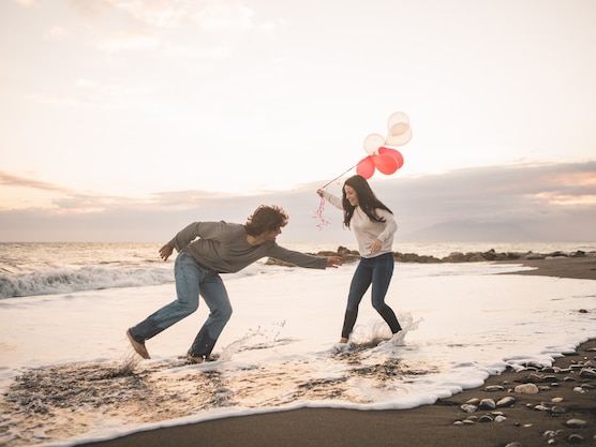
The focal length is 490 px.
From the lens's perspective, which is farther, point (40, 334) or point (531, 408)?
point (40, 334)

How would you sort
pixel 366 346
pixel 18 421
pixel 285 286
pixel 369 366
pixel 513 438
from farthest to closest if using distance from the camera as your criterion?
1. pixel 285 286
2. pixel 366 346
3. pixel 369 366
4. pixel 18 421
5. pixel 513 438

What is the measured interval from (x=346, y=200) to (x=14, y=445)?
4.45m

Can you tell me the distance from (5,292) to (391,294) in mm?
11301

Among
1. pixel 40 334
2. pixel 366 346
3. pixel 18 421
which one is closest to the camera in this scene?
pixel 18 421

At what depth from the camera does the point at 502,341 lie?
588 cm

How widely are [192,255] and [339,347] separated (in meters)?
2.08

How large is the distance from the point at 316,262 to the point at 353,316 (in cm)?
112

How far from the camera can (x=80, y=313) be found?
999 centimetres

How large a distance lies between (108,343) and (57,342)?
0.77 m

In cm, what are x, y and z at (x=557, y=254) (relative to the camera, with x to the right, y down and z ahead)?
(1706, 205, 3251)

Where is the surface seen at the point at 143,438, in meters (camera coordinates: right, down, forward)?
(-1.00, 1.39, 3.15)

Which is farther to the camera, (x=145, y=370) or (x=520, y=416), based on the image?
(x=145, y=370)

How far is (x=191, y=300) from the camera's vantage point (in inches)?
214

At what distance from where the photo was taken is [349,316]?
6259 mm

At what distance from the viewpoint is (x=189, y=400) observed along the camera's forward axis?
4.00 m

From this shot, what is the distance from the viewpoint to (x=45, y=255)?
32531mm

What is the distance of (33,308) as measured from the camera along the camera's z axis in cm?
1091

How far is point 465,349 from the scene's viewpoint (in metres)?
5.51

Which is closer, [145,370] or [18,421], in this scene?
[18,421]

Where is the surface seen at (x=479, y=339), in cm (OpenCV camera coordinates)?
(224, 143, 610)

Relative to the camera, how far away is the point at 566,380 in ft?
13.3

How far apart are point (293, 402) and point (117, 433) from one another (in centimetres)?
128
